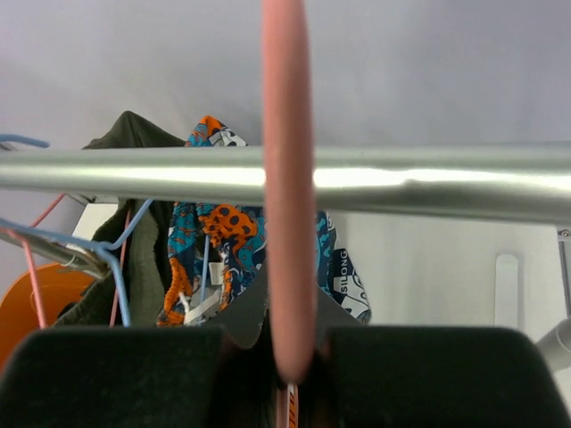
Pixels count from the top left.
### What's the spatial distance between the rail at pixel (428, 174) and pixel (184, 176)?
7.8 centimetres

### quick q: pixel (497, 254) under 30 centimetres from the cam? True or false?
false

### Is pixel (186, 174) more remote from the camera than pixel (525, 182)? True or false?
true

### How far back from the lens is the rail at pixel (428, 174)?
8.8 centimetres

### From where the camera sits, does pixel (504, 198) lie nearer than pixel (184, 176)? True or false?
true

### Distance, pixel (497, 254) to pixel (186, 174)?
58.3 centimetres

